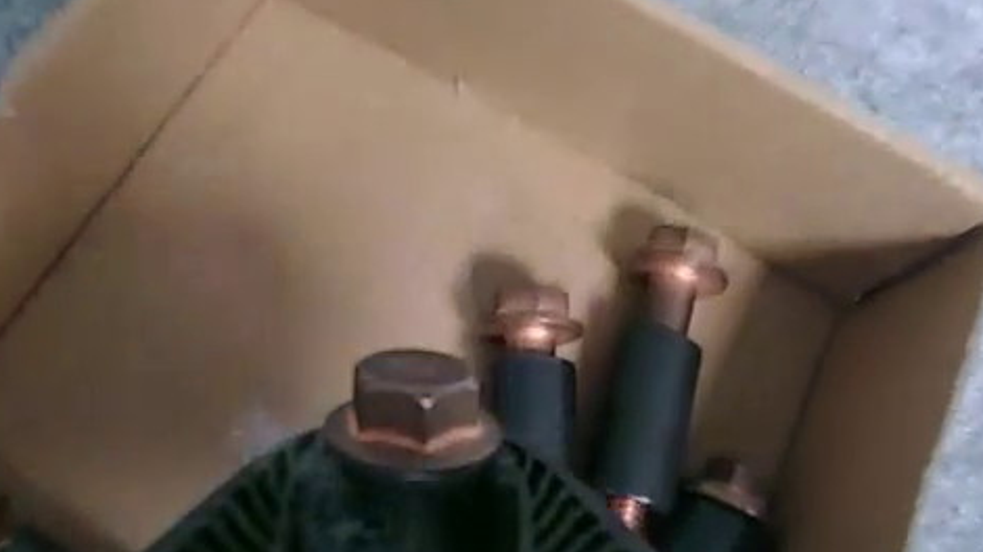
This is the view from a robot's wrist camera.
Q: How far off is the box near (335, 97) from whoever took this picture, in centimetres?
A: 22.5 centimetres
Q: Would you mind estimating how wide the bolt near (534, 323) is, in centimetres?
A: 1.9 centimetres
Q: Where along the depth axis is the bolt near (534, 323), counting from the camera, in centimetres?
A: 19.8 centimetres
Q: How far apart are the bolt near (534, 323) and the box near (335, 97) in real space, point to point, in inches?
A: 2.9 inches
